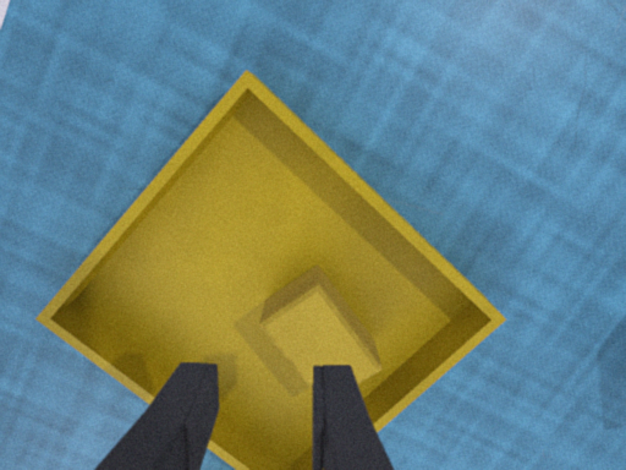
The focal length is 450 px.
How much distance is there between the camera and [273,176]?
0.536ft

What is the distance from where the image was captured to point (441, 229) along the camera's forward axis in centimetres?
17.1

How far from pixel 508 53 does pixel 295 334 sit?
0.120 m

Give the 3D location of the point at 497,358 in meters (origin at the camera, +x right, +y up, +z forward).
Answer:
(0.075, -0.050, 0.185)

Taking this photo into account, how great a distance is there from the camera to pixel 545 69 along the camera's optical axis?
157 millimetres

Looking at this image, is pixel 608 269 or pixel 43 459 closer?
pixel 608 269

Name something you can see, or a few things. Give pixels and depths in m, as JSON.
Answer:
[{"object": "tray", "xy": [246, 255], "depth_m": 0.171}, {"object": "block", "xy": [318, 328], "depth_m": 0.153}]

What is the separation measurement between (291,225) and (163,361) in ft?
0.252

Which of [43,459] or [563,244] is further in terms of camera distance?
[43,459]

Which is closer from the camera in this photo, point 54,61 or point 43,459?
point 54,61

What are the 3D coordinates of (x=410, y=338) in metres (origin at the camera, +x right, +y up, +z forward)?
(0.038, -0.041, 0.180)

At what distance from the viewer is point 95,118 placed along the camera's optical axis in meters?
0.161

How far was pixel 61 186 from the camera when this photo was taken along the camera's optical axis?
0.167 metres

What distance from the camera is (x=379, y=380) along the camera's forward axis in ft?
0.606

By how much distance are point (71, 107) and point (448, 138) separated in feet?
0.439

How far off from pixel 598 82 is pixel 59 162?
0.193 meters

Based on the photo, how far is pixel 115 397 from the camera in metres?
0.191

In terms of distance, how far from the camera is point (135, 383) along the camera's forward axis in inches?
6.48
